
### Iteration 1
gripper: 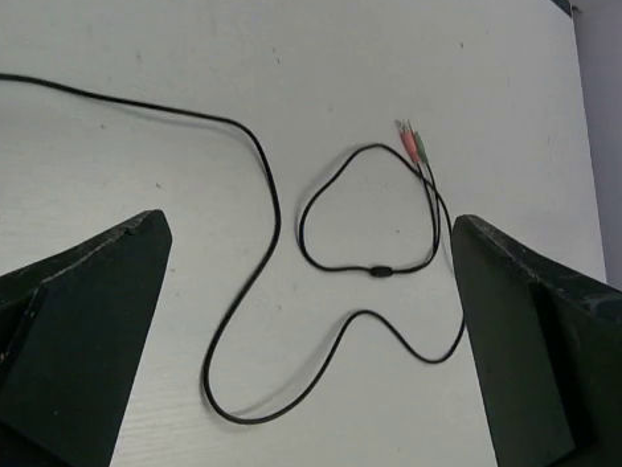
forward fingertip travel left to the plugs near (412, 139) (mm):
260

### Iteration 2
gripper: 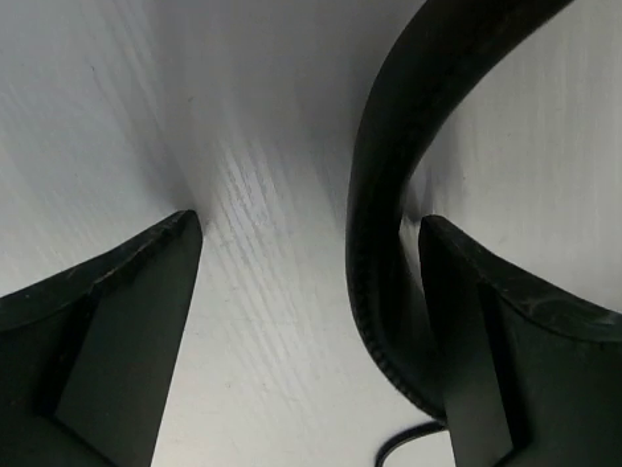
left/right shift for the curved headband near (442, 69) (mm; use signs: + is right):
25
